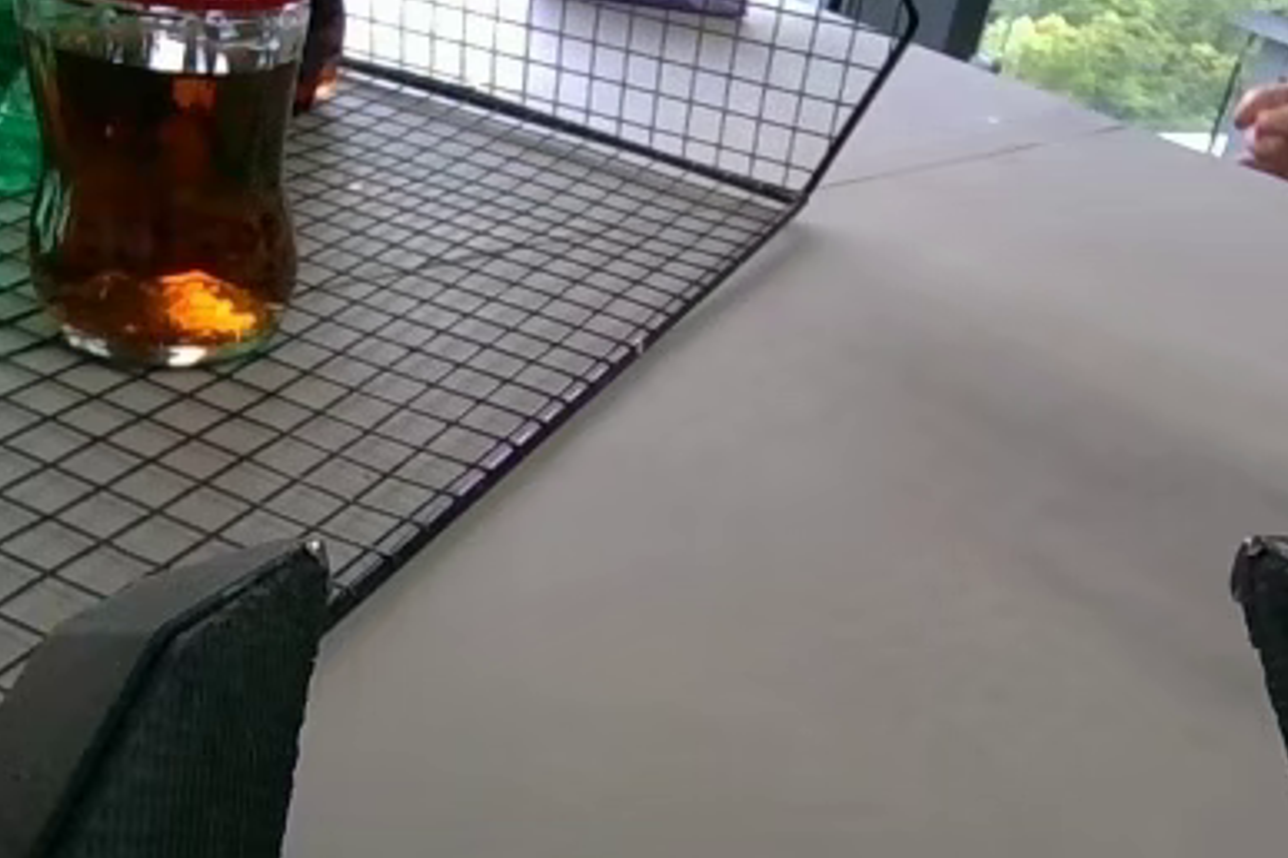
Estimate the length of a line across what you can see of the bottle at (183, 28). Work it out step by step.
Actual size ≈ 5.1 cm
Edge pixels: (24, 28), (304, 28)
Size in pixels = 304 − 24 = 280 px
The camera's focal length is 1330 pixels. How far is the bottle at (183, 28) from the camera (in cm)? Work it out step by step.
Depth = focal length × actual size ÷ size in pixels = 1330 × 5.1 ÷ 280 = 24.2 cm
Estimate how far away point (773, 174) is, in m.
0.47
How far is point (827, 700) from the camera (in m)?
0.22
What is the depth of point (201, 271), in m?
0.27
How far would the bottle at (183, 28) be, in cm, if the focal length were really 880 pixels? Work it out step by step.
Depth = focal length × actual size ÷ size in pixels = 880 × 5.1 ÷ 280 = 16.0 cm
